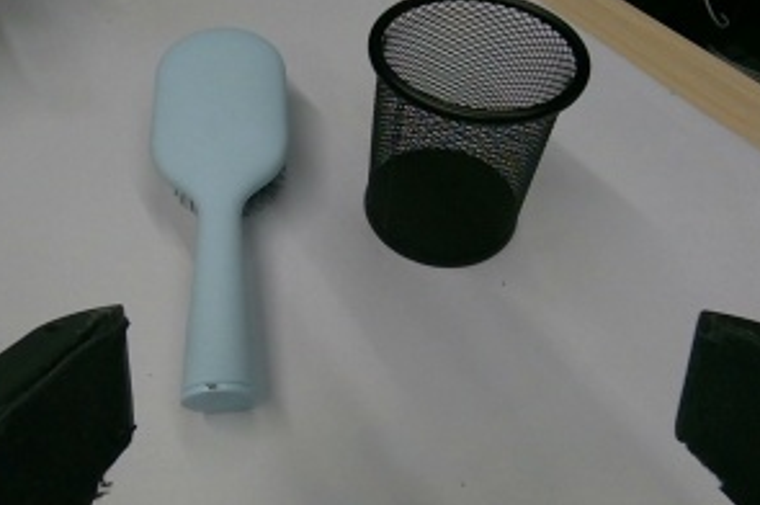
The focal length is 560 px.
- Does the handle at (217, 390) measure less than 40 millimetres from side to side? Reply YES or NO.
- YES.
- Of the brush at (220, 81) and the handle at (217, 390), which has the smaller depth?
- The handle.
